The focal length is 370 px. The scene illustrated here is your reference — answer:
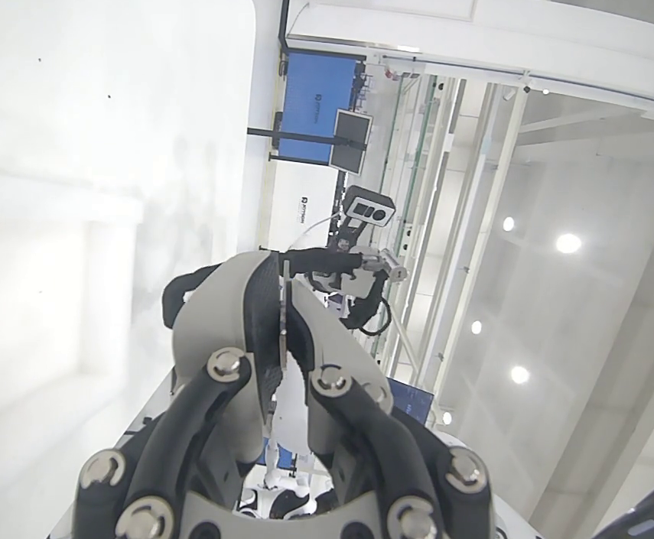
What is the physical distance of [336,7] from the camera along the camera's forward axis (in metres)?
3.821

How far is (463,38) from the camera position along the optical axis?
370.7 cm

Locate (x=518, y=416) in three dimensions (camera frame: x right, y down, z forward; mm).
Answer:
(2376, 1830, 4797)

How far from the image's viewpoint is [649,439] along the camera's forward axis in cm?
391.5

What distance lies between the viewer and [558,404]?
14.486 ft

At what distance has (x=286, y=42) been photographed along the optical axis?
13.189ft

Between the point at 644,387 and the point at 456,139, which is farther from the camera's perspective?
the point at 456,139

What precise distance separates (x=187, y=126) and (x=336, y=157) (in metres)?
2.204

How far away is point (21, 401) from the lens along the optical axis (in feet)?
0.671

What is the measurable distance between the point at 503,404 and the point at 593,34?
4.144m

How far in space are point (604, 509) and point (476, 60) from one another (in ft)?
16.310

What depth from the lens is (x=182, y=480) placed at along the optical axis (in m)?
0.063

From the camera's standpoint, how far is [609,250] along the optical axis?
4.063 meters

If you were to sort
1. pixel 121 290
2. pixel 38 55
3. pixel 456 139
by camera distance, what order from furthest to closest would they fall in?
pixel 456 139
pixel 121 290
pixel 38 55

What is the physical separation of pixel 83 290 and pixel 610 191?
16.315 feet

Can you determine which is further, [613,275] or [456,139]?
[456,139]

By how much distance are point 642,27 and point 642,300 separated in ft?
8.311

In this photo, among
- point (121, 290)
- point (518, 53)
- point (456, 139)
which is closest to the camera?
point (121, 290)

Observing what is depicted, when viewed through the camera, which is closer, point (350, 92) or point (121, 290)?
point (121, 290)

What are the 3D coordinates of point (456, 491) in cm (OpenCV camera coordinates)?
(2.4, 4.1, 6.9)

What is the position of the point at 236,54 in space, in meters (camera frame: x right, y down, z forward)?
(-0.156, -0.376, 0.622)

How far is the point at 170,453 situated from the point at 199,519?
1.4cm

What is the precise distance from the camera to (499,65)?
370.3 cm
